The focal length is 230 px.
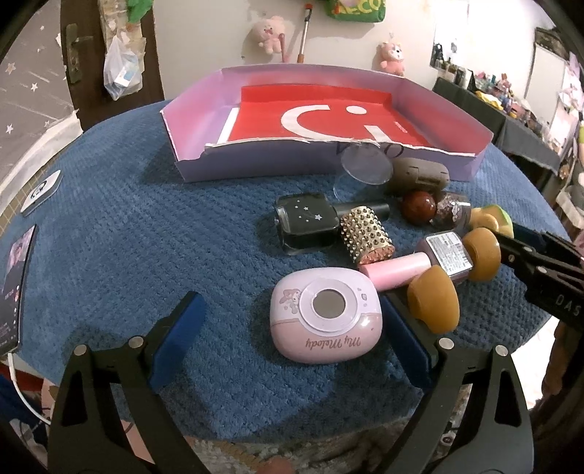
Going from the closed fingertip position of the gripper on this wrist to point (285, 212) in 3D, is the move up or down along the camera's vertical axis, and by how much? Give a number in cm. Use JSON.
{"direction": "up", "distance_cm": 4.7}

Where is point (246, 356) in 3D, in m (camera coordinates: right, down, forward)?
(-0.021, 0.059, 0.095)

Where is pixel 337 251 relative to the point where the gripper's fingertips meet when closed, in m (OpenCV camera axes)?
(0.030, -0.023, 0.005)

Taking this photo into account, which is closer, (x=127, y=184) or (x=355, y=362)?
(x=355, y=362)

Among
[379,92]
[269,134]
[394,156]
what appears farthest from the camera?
[379,92]

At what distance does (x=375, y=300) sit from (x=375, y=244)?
0.034 meters

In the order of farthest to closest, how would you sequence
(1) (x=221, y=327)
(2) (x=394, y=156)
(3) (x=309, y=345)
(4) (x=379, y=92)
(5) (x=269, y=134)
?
(4) (x=379, y=92) → (5) (x=269, y=134) → (2) (x=394, y=156) → (1) (x=221, y=327) → (3) (x=309, y=345)

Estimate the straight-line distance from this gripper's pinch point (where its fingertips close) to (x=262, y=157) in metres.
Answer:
0.098

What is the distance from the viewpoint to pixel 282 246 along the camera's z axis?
0.134m

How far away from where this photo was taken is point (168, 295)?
113 mm

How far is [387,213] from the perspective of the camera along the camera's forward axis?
0.467ft

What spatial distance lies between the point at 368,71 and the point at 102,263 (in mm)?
425

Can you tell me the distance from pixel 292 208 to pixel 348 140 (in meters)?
0.068

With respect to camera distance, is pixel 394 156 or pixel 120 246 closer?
pixel 120 246

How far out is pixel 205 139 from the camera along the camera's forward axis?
0.230m

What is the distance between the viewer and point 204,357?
0.304 feet

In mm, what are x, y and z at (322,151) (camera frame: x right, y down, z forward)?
(24, -60, 158)

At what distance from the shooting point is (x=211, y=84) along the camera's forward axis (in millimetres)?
245

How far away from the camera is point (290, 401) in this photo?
81 millimetres

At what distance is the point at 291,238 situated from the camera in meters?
0.125

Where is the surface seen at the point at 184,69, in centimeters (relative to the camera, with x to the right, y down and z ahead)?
(-64.0, -99.7, 99.4)

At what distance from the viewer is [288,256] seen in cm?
13.3

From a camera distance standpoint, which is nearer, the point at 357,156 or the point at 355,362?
the point at 355,362

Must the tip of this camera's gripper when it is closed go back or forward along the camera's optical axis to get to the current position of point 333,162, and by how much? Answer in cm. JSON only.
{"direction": "forward", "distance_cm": 4.0}

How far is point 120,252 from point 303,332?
0.455 ft

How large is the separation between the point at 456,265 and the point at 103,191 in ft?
1.023

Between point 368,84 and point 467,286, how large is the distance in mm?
341
